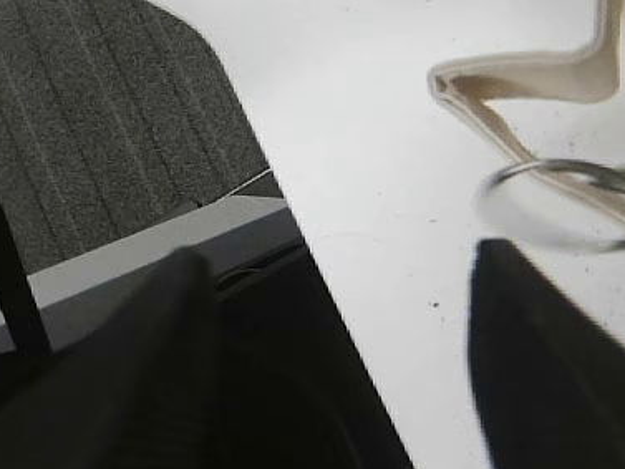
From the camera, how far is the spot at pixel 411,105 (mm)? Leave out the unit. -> 256
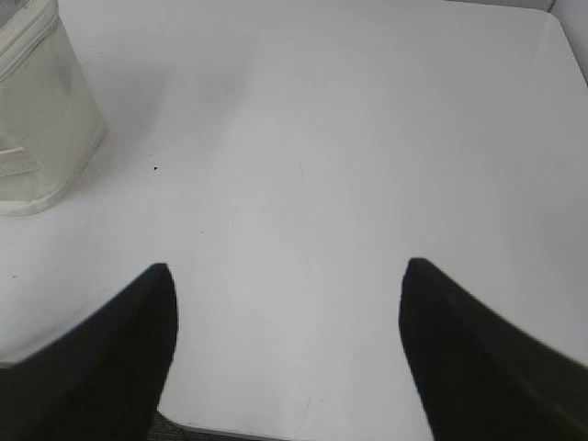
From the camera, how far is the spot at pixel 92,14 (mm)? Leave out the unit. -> 562
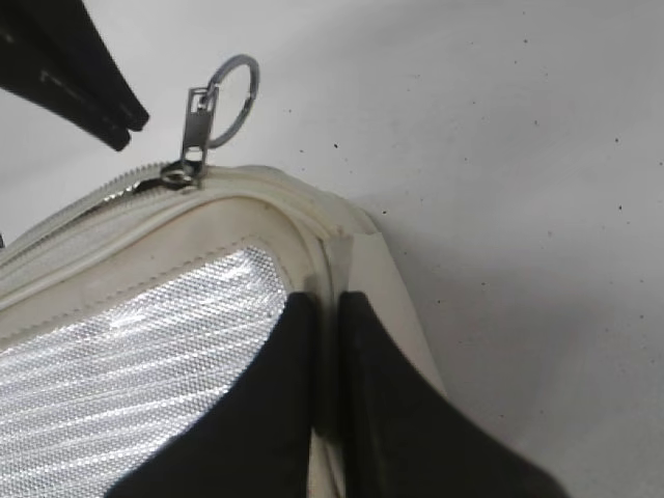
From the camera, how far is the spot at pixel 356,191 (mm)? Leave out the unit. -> 256
